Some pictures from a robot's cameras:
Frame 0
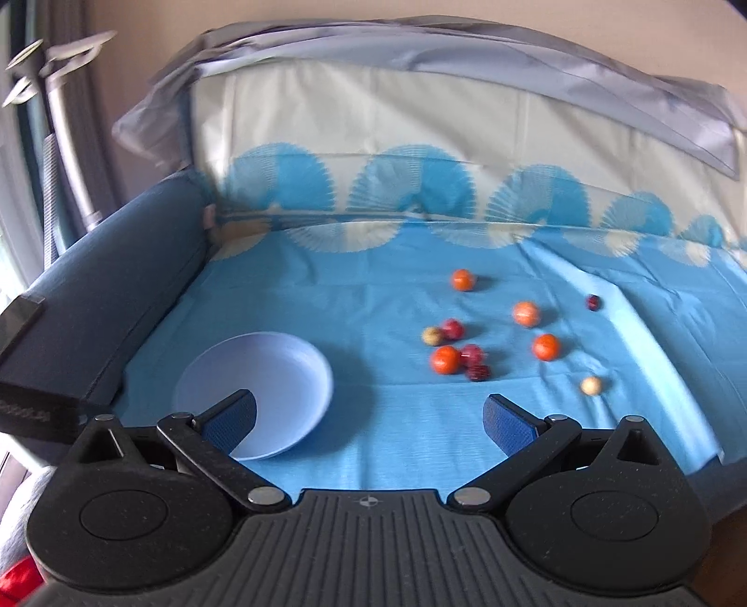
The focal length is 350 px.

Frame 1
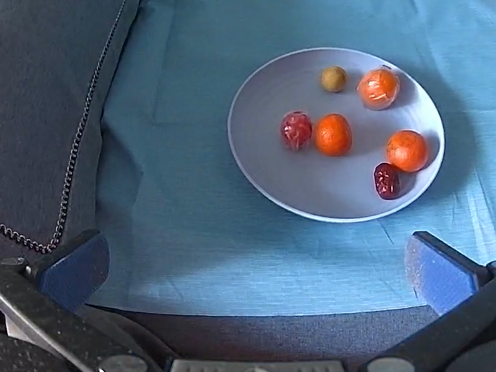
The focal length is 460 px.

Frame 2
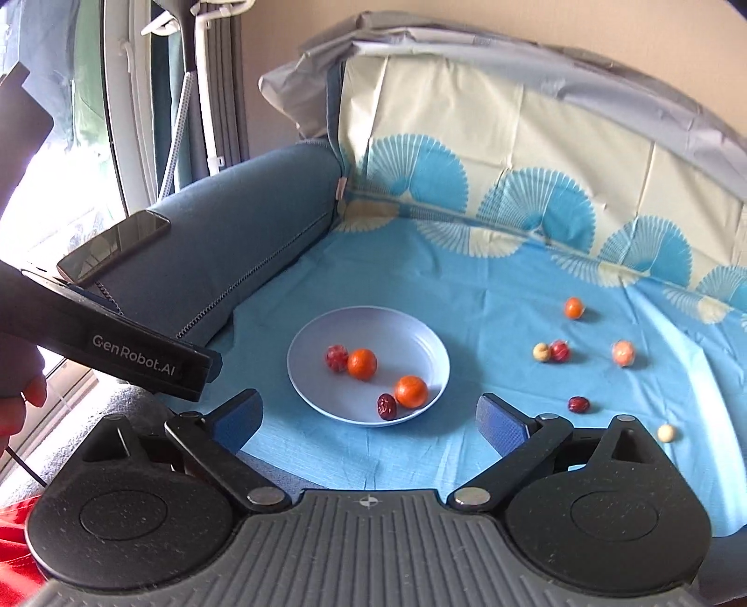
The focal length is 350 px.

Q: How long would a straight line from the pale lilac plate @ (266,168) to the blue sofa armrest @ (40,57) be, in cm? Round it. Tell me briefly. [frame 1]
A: Straight line: 22 centimetres.
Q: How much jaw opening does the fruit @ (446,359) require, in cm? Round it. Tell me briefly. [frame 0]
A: roughly 4 centimetres
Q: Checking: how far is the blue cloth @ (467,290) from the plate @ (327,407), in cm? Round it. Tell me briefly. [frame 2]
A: Roughly 33 centimetres in a straight line.
